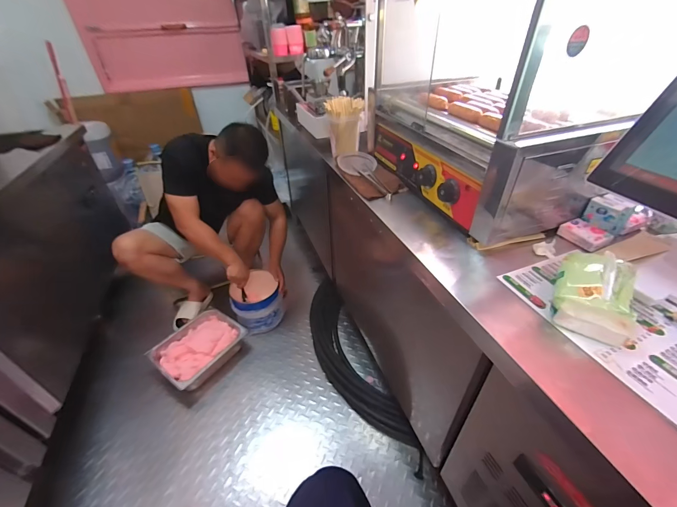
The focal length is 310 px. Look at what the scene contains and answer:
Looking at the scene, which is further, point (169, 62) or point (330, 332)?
point (169, 62)

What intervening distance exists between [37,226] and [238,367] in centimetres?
96.0

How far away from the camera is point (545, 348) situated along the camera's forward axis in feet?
1.456

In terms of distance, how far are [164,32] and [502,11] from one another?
2139mm

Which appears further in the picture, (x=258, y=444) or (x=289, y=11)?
(x=289, y=11)

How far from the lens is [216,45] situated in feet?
7.170

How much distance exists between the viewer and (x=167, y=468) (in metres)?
1.010

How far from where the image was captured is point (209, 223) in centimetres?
133.8

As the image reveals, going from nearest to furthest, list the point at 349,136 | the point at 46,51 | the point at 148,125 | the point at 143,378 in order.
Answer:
the point at 349,136 < the point at 143,378 < the point at 46,51 < the point at 148,125

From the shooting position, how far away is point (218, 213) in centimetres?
137.8

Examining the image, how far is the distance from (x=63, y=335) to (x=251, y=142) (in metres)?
1.243

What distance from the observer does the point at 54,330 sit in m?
1.338

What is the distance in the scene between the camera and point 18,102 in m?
1.564

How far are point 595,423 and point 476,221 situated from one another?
1.187 feet

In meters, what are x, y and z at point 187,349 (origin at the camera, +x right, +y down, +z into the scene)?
(-0.630, 0.398, 1.276)

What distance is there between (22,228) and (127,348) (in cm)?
87.6

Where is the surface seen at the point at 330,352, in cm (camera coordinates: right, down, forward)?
(-3.4, 42.7, 132.4)

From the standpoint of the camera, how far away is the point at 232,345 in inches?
51.18

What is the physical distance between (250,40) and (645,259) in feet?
6.152

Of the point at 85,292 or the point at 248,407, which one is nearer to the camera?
the point at 248,407

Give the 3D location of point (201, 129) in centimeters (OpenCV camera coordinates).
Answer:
(-100.2, -91.0, 223.8)

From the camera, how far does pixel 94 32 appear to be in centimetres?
182.2

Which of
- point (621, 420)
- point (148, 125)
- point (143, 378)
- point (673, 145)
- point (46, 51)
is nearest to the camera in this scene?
point (621, 420)
